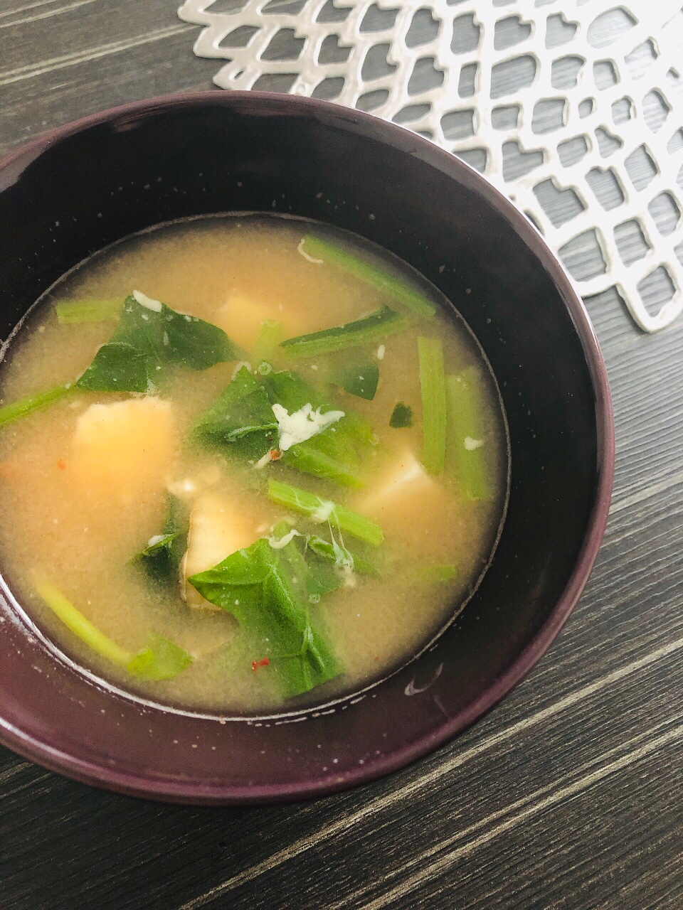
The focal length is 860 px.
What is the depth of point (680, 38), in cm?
20.1
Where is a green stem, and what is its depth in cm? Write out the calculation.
Pixel: (103, 645)
Opposite edges: (35, 589), (178, 672)
Apparent span = √((178 - 35)² + (672 - 589)²) = 165 px
Real span ≈ 2.9 cm
Distance = focal length · real span / apparent span = 860 · 2.9 / 165 = 15.1 cm
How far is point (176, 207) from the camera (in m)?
0.176
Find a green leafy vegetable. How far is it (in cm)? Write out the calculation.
Pixel: (276, 608)
Opposite edges: (240, 551), (319, 683)
Apparent span = √((319 - 240)² + (683 - 551)²) = 154 px
Real span ≈ 2.7 cm
Distance = focal length · real span / apparent span = 860 · 2.7 / 154 = 15.1 cm
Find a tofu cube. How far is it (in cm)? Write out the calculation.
Pixel: (214, 539)
Opposite edges: (188, 604), (233, 499)
Apparent span = √((233 - 188)² + (604 - 499)²) = 114 px
Real span ≈ 2.1 cm
Distance = focal length · real span / apparent span = 860 · 2.1 / 114 = 15.8 cm
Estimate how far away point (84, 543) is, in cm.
15.9
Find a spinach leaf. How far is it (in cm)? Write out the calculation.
Pixel: (154, 350)
Opposite edges: (77, 380), (223, 331)
Apparent span = √((223 - 77)² + (380 - 331)²) = 154 px
Real span ≈ 3.0 cm
Distance = focal length · real span / apparent span = 860 · 3.0 / 154 = 16.8 cm
